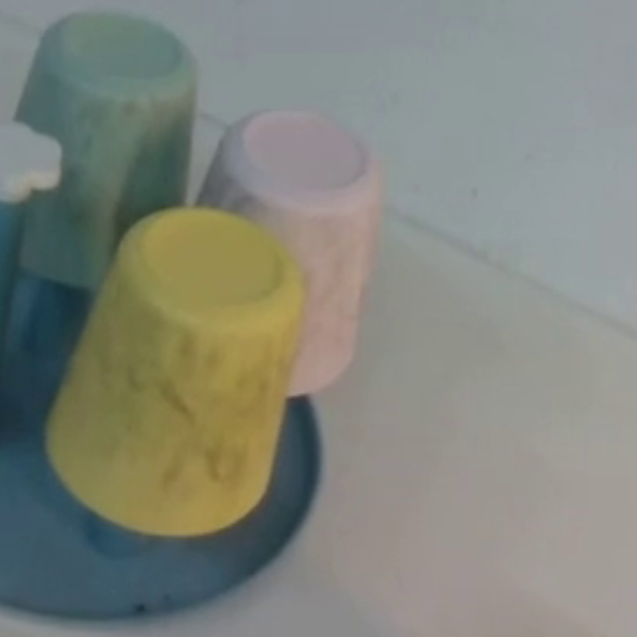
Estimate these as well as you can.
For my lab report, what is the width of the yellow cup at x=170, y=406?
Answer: About 6.6 cm
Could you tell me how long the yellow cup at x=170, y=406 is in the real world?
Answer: About 10.2 cm
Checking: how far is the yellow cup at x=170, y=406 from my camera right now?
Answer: About 41.8 cm
